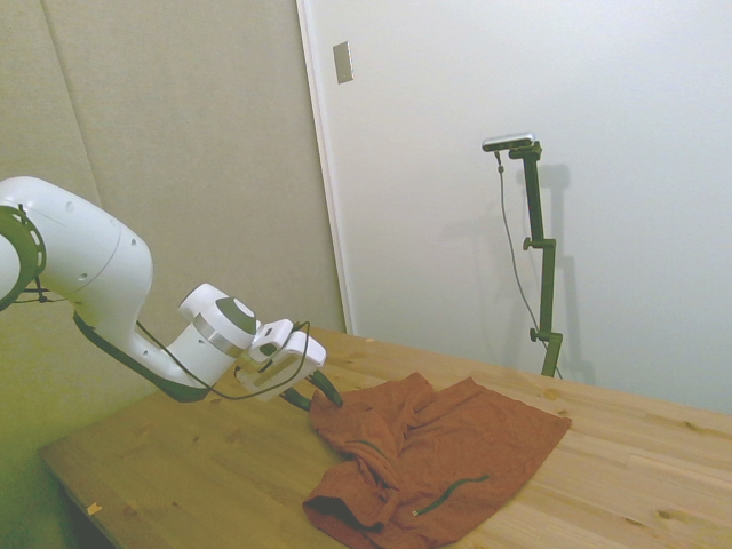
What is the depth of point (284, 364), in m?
0.841
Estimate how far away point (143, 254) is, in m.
0.563
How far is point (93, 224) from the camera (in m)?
0.506
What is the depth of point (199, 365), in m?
0.701
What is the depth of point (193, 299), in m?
0.774
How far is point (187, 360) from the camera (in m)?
0.699
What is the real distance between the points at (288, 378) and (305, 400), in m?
0.089
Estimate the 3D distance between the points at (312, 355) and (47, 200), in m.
0.468
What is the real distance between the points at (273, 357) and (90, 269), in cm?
37.4
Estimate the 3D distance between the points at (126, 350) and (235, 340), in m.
0.156
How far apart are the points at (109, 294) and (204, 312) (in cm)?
19.6
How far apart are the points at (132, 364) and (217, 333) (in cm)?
12.5
